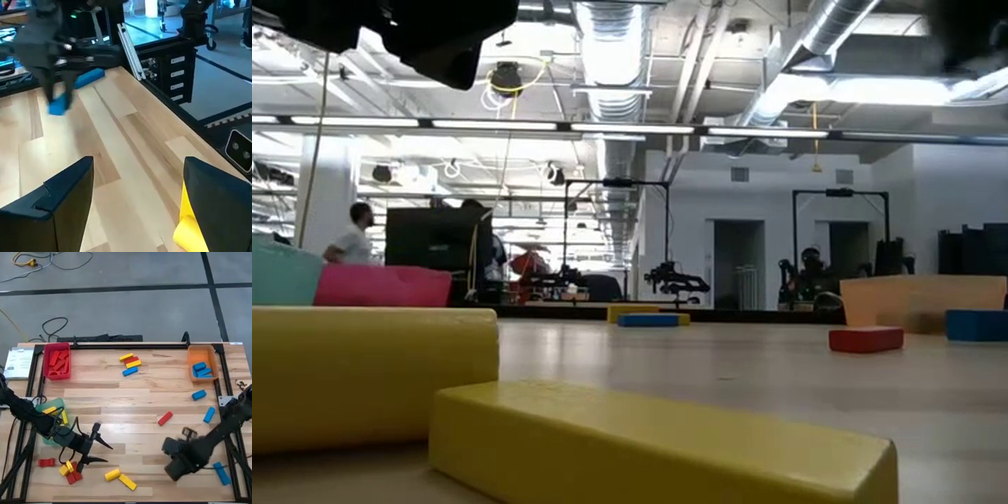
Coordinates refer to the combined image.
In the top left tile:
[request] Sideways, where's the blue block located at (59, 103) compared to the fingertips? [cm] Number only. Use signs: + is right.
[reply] -10.2
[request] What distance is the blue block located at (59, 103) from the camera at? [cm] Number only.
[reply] 34.6
